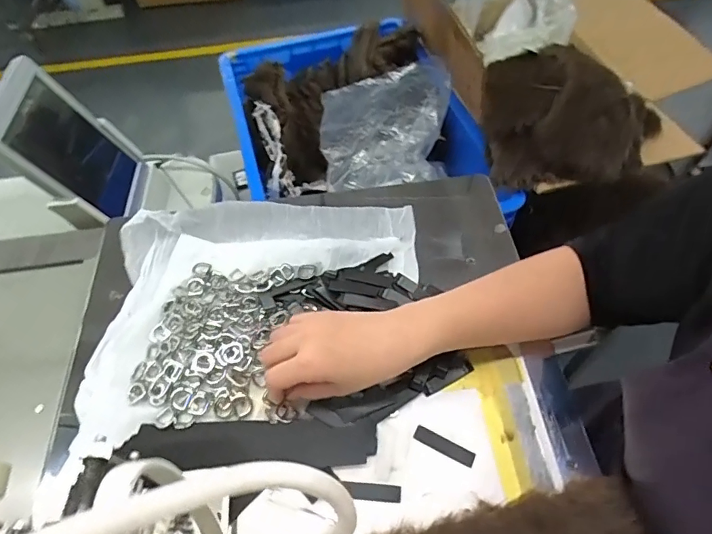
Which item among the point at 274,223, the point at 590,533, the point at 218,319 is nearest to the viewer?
the point at 590,533

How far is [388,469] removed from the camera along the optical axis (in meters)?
0.38

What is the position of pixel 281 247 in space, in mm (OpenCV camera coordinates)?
(-81, -22, 506)

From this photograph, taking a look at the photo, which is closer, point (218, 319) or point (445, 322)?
point (445, 322)

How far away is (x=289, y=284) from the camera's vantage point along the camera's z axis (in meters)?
0.48

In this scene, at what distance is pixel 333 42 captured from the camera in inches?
34.41

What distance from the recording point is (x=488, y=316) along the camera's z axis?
1.267 ft

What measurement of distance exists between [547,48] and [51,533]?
2.657 ft

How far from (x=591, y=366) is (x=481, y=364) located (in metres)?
0.24

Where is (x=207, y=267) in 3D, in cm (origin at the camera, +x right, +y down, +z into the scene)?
(-15.7, 0.0, 49.0)

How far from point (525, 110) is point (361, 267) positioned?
0.37m

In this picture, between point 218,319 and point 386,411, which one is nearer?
point 386,411

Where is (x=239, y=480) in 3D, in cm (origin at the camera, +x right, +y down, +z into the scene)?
(-3.7, 6.8, 14.7)

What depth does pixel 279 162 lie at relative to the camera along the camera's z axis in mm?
735

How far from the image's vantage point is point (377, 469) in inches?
14.97

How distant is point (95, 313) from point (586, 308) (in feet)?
1.55

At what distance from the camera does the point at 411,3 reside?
0.76 meters

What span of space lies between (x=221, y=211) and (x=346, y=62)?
0.47 metres

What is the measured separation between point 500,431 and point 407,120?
1.730 feet

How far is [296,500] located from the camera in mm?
361

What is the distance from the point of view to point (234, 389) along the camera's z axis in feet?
1.36

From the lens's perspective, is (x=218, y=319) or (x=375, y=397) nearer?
(x=375, y=397)

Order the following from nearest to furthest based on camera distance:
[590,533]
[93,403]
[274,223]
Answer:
[590,533] → [93,403] → [274,223]
